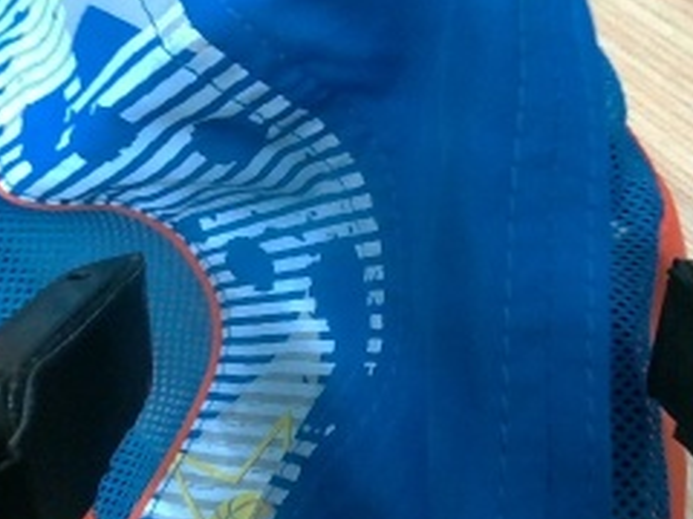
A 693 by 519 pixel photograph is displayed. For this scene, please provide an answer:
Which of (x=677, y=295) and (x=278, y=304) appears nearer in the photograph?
(x=677, y=295)

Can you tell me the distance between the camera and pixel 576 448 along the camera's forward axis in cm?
7.1

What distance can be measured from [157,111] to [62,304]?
0.03 metres

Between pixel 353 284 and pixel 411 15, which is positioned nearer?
pixel 411 15

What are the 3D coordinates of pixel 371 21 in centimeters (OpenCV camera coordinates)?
(0.3, -3.2, 8.3)

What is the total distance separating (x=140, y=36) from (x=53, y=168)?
0.088 feet

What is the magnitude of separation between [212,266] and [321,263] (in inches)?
0.94

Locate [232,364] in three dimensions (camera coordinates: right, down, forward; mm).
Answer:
(-22, 20, 121)

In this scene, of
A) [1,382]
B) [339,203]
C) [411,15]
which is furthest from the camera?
[339,203]

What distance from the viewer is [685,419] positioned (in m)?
0.09

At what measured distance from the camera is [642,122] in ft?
0.58

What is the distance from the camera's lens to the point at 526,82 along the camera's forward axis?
7.4cm

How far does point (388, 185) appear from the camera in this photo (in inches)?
3.85

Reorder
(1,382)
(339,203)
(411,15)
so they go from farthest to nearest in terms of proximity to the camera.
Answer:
(339,203), (411,15), (1,382)

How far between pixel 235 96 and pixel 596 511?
70mm

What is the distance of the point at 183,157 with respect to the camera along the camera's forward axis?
9.8 cm

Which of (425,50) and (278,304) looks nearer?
(425,50)

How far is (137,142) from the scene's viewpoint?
95 millimetres

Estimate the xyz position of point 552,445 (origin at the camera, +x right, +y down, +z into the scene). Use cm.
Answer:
(2.3, 2.1, 7.1)

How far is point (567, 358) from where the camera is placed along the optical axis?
0.07m

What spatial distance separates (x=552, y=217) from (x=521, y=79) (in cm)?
1.7

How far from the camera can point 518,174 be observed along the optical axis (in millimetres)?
74
